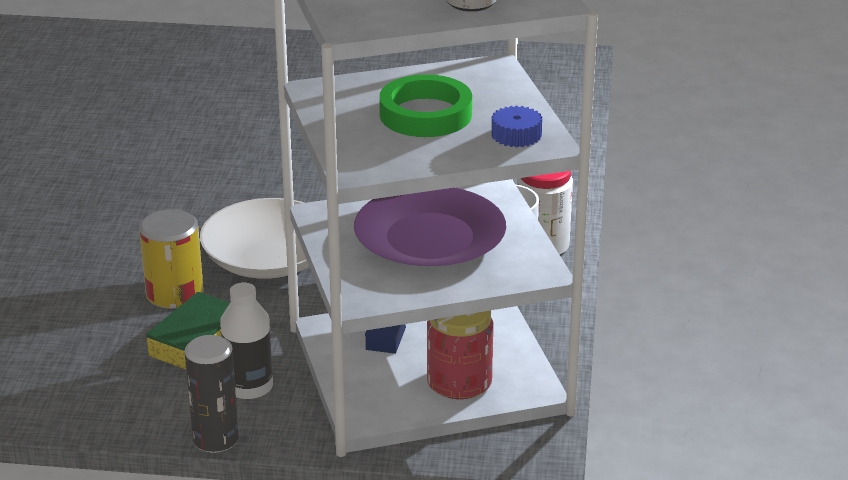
Can you estimate how far the plate at pixel (430, 227) is from the can at pixel (212, 393)? A rough figure will do. -> Approx. 0.3 meters
What's nearer the camera in this picture, point (673, 10) or the bowl at pixel (251, 239)? -> The bowl at pixel (251, 239)
What's the camera's distance to the plate at pixel (430, 227)? A rough figure will do. -> Approx. 2.1 meters
